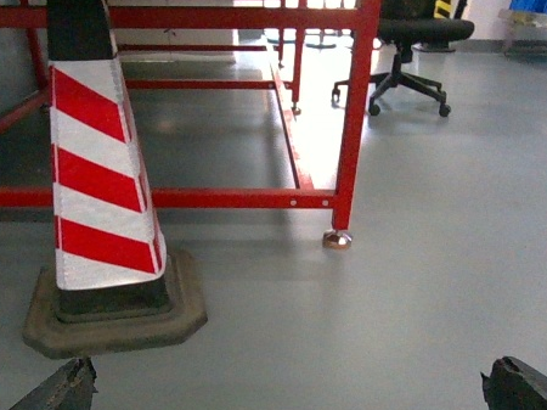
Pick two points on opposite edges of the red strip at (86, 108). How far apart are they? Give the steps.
Actual size ≈ 5.4 cm
Edges: (80, 120), (95, 93)
Apparent size = √((95 - 80)² + (120 - 93)²) = 31 px
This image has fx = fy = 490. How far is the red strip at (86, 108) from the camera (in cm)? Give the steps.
Depth = focal length · actual size / apparent size = 490 · 5.4 / 31 = 85.4 cm
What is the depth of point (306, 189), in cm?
128.0
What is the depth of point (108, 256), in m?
0.937
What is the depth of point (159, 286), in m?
0.990
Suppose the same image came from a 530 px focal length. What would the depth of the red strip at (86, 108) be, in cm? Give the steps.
Depth = focal length · actual size / apparent size = 530 · 5.4 / 31 = 92.3 cm
